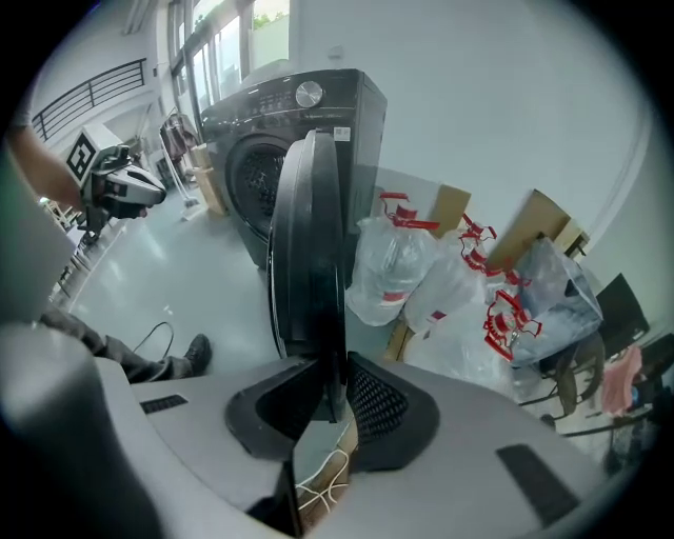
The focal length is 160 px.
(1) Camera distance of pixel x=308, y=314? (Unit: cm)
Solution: The camera is 9.3 cm from pixel x=308, y=314.
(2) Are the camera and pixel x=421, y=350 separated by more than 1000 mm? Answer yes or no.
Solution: No.
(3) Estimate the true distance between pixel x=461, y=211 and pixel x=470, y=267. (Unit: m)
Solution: The distance is about 0.586 m.
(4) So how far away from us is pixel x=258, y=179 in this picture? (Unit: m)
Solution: Close to 0.512 m.
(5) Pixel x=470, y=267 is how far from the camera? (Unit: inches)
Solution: About 18.8 in.
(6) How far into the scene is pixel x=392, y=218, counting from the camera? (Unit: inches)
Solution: Approximately 18.2 in.
